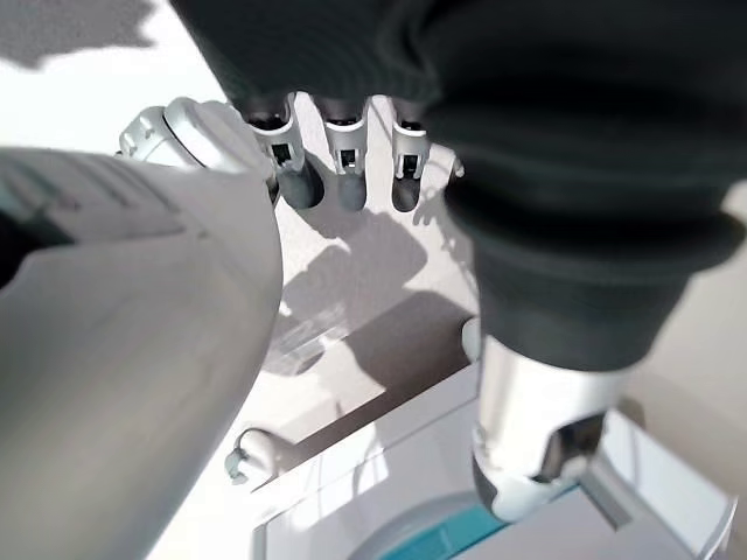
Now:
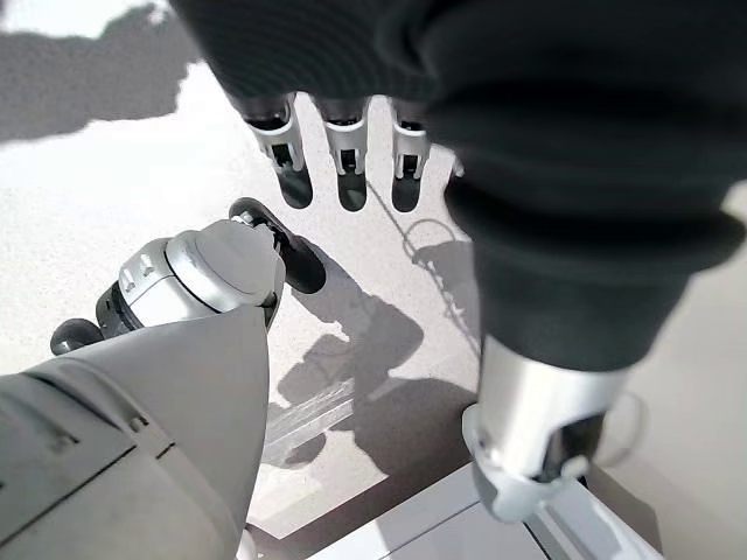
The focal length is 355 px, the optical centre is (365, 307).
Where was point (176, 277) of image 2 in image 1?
[177, 139]
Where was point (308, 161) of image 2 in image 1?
hidden
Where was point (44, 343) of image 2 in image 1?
hidden
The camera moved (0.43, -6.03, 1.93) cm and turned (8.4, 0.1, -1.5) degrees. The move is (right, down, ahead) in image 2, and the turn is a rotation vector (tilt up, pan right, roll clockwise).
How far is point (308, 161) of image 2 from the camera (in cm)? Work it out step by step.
Same point in image 1: hidden, so can't triangulate
Depth by eye ≈ 60.3 cm
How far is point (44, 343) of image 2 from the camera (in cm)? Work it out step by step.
Same point in image 1: hidden, so can't triangulate
Depth by eye ≈ 58.9 cm
